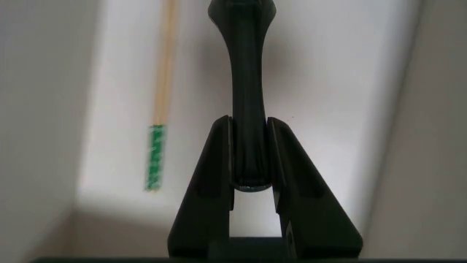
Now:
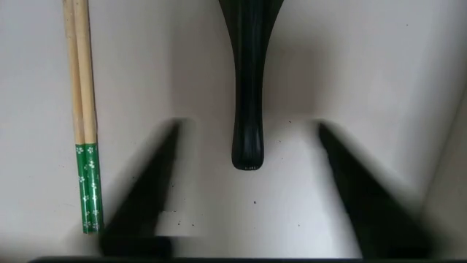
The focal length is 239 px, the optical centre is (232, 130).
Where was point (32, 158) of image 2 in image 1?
[120, 132]
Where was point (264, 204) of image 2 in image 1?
hidden
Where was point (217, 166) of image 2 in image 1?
hidden
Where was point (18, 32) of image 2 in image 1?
[130, 52]
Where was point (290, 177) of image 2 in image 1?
hidden
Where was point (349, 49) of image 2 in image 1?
[331, 76]
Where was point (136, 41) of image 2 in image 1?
[201, 62]
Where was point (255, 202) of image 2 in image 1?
hidden
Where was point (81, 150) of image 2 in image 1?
[154, 129]
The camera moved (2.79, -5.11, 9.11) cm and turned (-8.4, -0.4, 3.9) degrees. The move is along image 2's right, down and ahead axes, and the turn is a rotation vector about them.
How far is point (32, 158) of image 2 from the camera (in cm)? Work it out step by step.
Same point in image 1: (120, 132)
Lens distortion: small
With the camera's turn undone = (120, 132) rotated by (8.4, 0.4, -3.9) degrees = (120, 104)
Shift in x = 120 - 32 = 88 px
Pixels from centre = 120 - 232 = -112 px
Depth = (focal length × move right - pixels from centre × move ahead) / shift = (239 × 2.79 - (-112) × 9.11) / 88 = (666.81 - (-1020.32)) / 88 = 1687.13 / 88 = 19.2 cm
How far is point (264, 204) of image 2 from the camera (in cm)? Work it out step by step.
Same point in image 1: hidden, so can't triangulate
Estimated depth ≈ 18.8 cm
